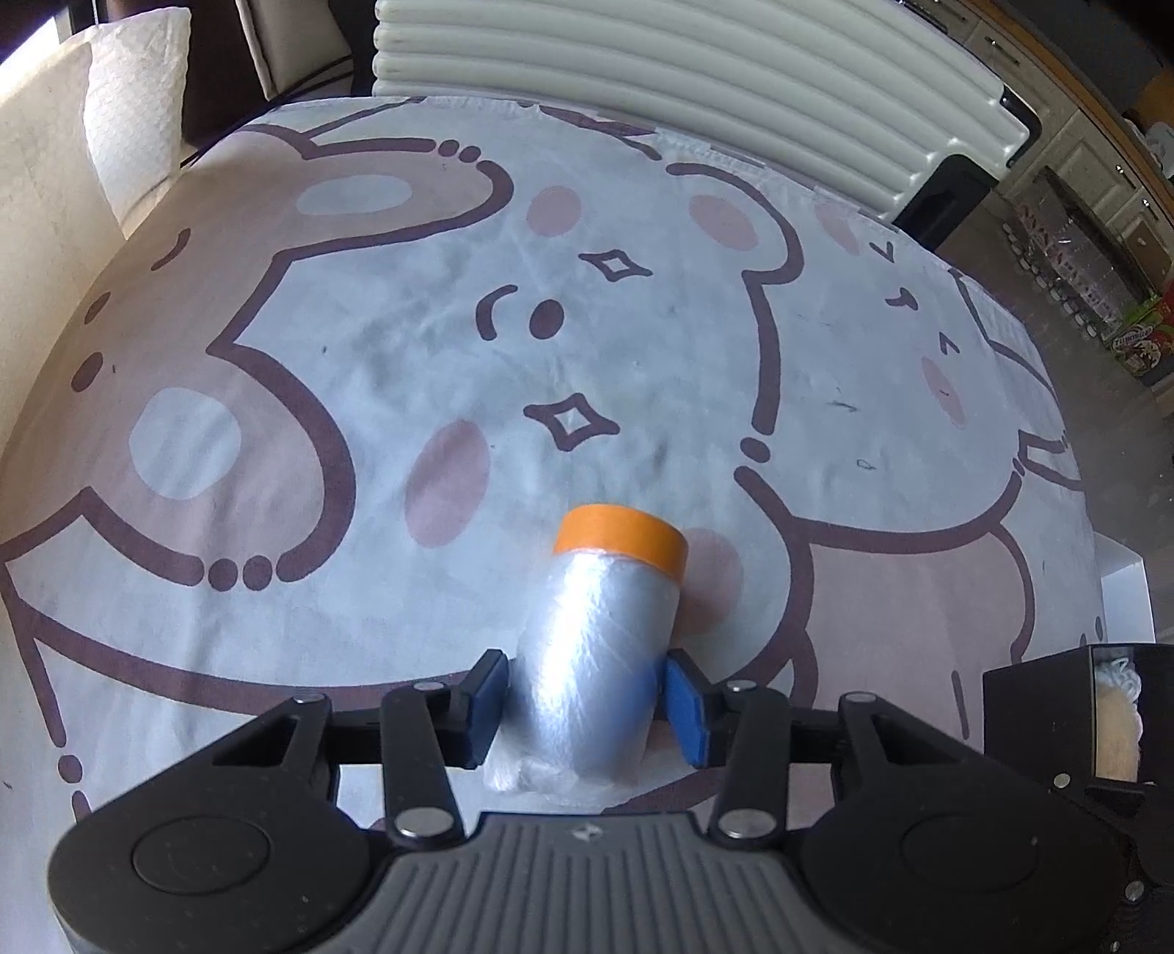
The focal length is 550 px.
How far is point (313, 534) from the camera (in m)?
0.18
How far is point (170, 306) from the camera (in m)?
0.20
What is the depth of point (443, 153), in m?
0.26
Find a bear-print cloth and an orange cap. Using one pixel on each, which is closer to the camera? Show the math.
Bear-print cloth: pixel (303, 445), depth ≈ 18.9 cm
Orange cap: pixel (613, 528), depth ≈ 14.8 cm
Depths: 14.8 < 18.9
Answer: orange cap
